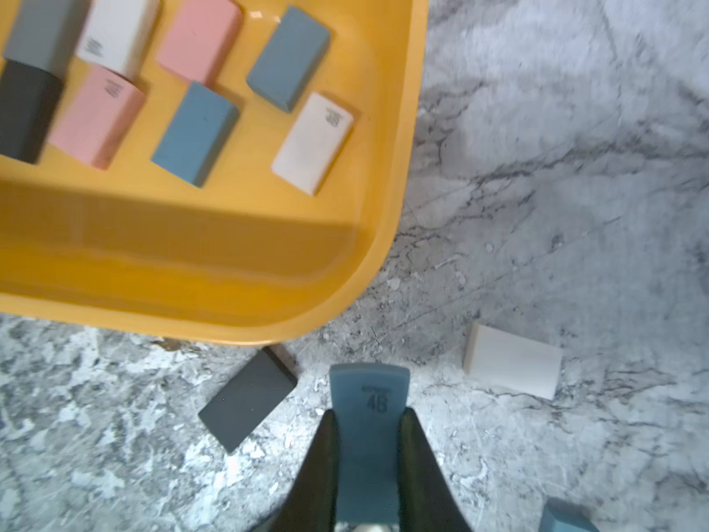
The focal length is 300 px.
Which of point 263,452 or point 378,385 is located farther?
point 263,452

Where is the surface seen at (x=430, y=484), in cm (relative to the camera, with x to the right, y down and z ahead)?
(1.7, 4.4, 6.5)

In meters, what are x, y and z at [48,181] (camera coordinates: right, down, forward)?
(-0.167, -0.043, 0.171)

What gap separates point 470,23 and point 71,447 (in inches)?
12.24

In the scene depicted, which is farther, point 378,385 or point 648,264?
point 648,264

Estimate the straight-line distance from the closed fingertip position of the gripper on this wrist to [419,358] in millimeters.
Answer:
71

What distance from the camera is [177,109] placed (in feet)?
0.547

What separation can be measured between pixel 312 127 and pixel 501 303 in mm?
134

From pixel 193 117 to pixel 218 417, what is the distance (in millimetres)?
142

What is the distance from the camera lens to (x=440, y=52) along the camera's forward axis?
16.8 cm

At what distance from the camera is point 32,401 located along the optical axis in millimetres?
170

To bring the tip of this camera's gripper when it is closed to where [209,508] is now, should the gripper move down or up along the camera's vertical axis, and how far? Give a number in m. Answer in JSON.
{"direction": "down", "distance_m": 0.070}

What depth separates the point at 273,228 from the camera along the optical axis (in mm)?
165

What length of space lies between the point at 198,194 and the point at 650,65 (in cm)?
26.8

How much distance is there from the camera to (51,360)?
0.171m

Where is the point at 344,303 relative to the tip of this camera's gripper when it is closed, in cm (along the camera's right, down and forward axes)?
(-0.9, -3.7, 0.0)

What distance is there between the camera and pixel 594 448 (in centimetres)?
15.4

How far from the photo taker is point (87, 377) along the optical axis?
17.0cm

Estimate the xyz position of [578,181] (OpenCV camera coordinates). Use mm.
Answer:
(127, -45, 161)

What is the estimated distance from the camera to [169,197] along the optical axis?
16.8 centimetres

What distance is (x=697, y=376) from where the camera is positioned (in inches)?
6.02

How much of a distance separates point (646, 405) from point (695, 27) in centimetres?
20.6

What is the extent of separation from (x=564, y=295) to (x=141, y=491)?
0.246 metres

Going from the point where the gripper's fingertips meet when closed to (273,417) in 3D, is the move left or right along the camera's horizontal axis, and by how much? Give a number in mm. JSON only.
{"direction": "left", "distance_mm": 48}

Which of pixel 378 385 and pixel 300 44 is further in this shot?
pixel 300 44
